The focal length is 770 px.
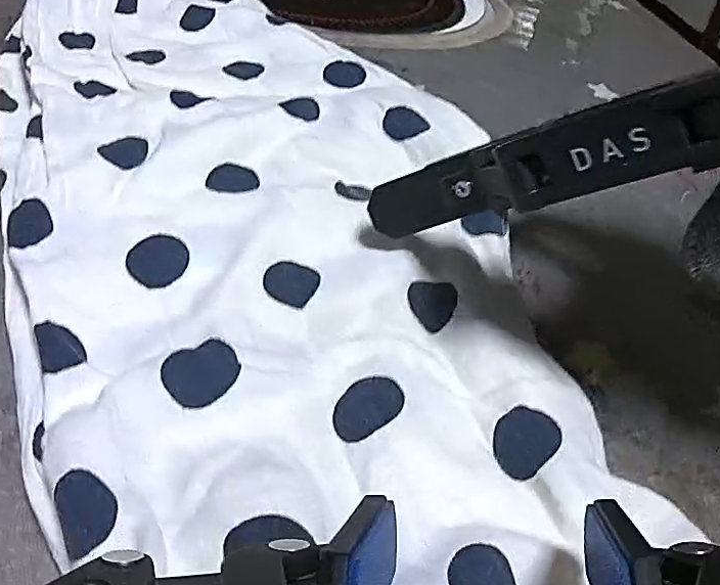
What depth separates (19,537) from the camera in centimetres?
17.3

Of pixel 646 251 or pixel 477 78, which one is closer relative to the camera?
pixel 646 251

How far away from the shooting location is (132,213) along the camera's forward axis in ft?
0.844

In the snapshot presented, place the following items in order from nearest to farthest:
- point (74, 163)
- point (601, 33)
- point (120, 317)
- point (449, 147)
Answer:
point (120, 317)
point (74, 163)
point (449, 147)
point (601, 33)

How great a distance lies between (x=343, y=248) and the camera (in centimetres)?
25.9

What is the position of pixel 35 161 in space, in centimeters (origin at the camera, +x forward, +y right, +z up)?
(26.7, -12.4, 5.0)

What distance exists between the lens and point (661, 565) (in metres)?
0.105

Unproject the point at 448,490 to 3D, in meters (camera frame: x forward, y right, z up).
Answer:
(0.183, 0.021, -0.049)

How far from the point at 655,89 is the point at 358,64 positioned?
0.215 metres

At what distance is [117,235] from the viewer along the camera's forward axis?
0.247m

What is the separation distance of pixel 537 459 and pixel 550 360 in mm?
48

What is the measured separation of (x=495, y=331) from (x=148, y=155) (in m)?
0.146

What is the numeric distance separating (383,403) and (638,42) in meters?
0.492

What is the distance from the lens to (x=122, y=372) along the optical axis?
0.659 feet

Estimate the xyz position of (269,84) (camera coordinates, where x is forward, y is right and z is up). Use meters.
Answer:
(0.352, -0.045, 0.098)

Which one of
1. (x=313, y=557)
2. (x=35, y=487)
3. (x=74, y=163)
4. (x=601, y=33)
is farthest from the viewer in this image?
(x=601, y=33)

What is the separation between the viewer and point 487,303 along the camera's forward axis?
251 mm

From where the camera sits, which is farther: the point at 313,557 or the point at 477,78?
the point at 477,78

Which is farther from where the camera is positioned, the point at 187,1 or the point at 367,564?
the point at 187,1

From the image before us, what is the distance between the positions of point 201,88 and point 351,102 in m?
0.072

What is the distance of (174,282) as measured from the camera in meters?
0.237

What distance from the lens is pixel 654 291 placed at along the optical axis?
30.2cm

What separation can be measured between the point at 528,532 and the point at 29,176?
0.210 meters
